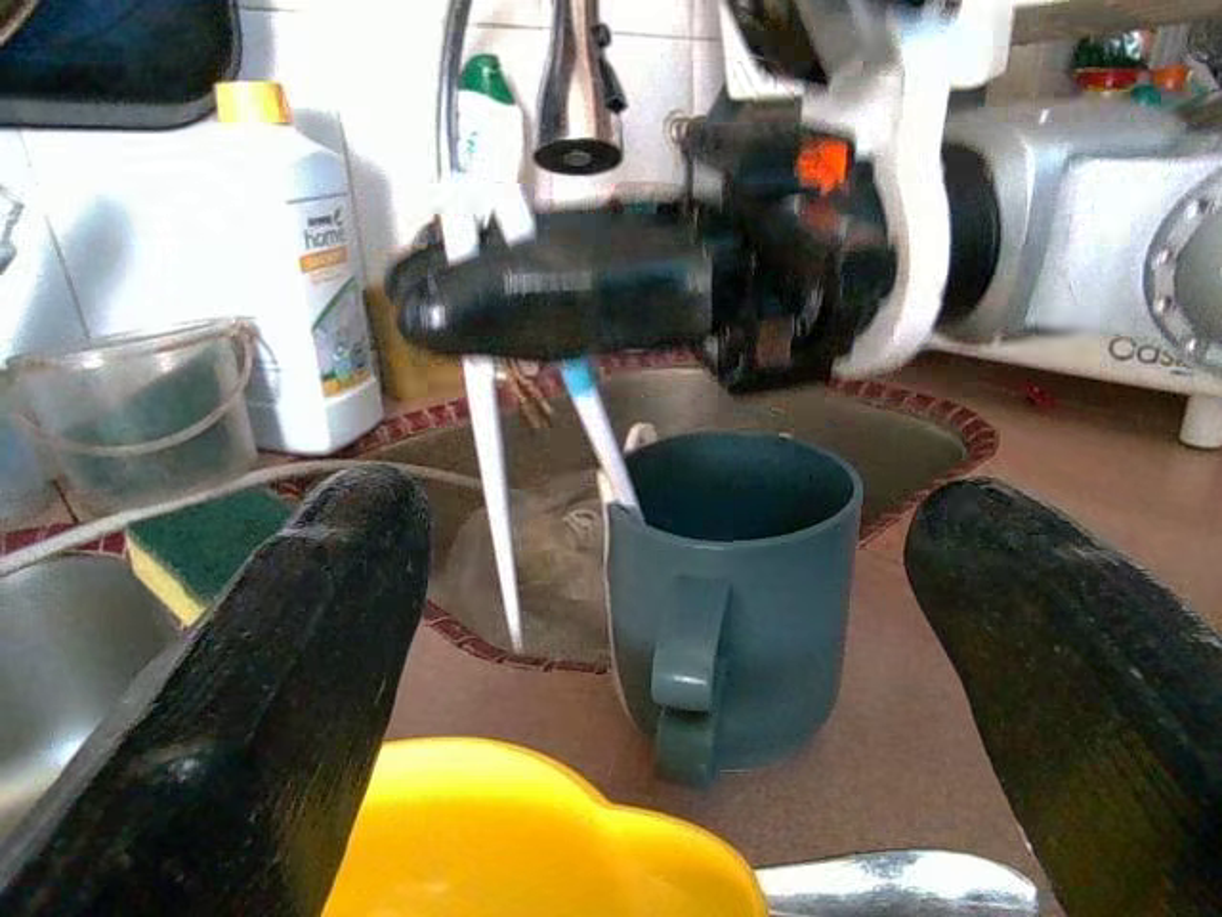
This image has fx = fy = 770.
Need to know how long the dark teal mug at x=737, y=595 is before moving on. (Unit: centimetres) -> approximately 11.2 centimeters
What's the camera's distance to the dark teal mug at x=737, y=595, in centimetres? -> approximately 21.2 centimeters
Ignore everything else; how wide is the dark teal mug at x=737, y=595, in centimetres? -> approximately 7.4 centimeters
